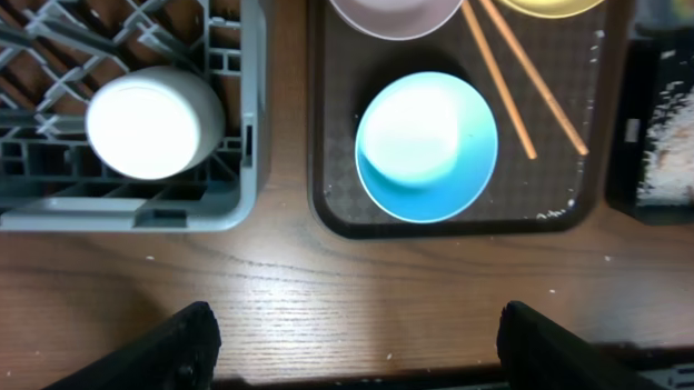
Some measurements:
**Question:** How far into the scene is the point at (x=369, y=292), counting from the camera?
**Answer:** approximately 356 millimetres

**Question:** Which is nearer to the camera, would you say: the point at (x=21, y=62) or the small white cup at (x=145, y=122)?
**Answer:** the small white cup at (x=145, y=122)

**Question:** Tell me the distance between the camera and the point at (x=196, y=193).
**Answer:** approximately 281 millimetres

**Question:** Verify: the point at (x=572, y=35) has smaller depth from the camera than the point at (x=543, y=347). Write 1 for yes and 0 for no.
**Answer:** 0

